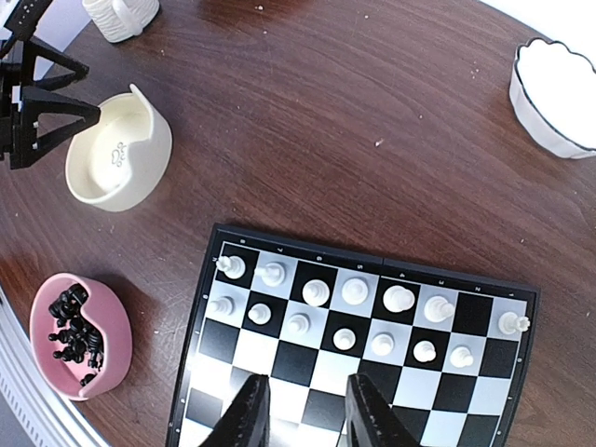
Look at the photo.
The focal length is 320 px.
Tell me which is closer to the gripper: the board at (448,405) or the white scalloped bowl at (553,79). -> the board
Please report the distance between the fingertips and the pink bowl at (102,309). -> roughly 231 mm
